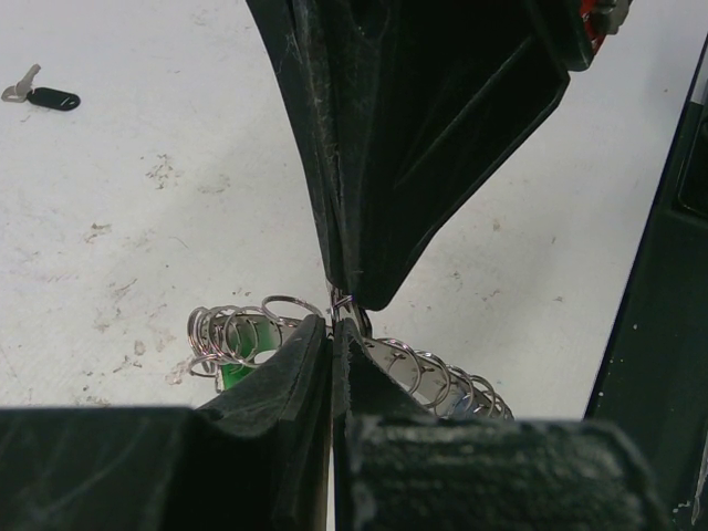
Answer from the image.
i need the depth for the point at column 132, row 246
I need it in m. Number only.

0.343

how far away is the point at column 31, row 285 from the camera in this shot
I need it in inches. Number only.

12.7

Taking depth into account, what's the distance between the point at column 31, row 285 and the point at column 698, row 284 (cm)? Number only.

46.6

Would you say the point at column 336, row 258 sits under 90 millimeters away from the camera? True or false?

false

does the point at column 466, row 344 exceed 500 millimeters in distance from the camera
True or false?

false

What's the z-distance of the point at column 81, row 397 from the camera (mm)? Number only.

284

